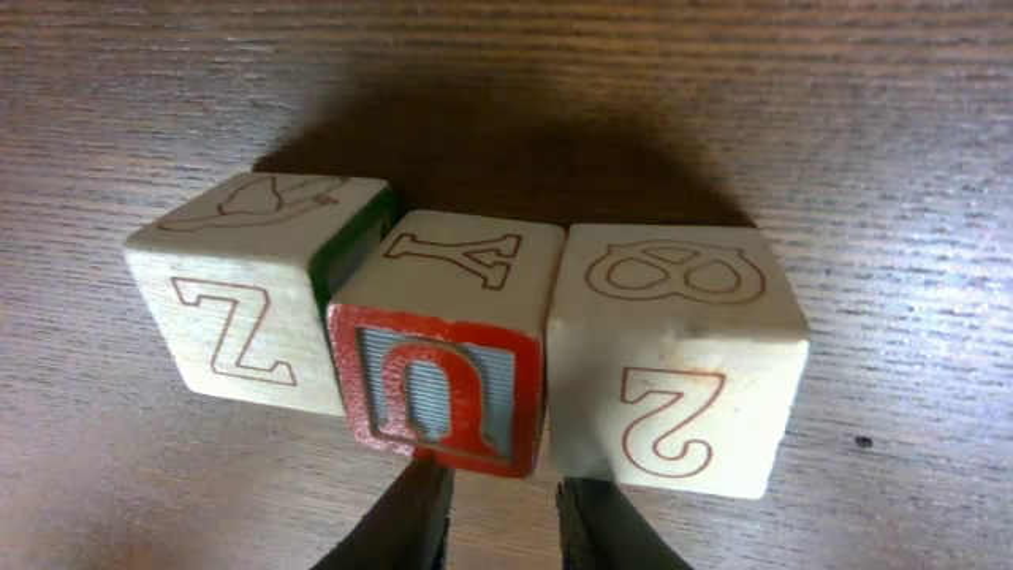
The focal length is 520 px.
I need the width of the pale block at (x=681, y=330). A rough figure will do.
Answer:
30 millimeters wide.
